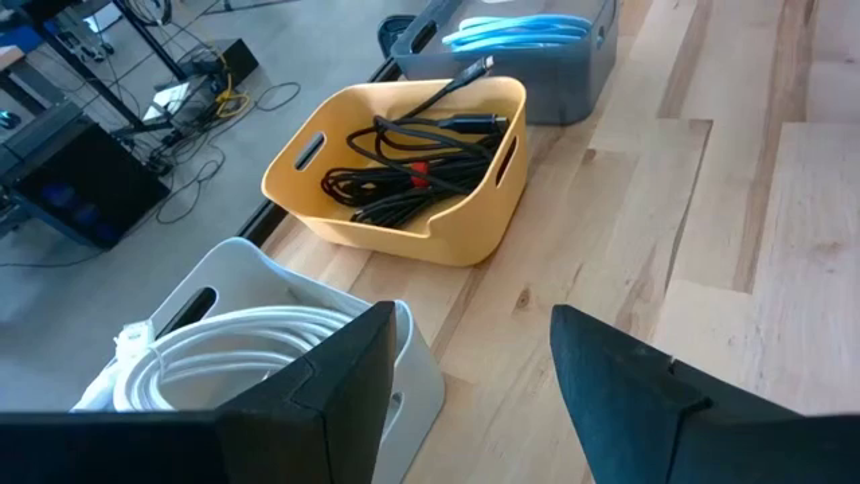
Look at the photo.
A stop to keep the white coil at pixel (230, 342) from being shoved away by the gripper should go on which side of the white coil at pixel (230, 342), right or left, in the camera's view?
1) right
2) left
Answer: 2
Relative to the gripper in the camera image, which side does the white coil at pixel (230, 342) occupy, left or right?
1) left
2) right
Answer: 1
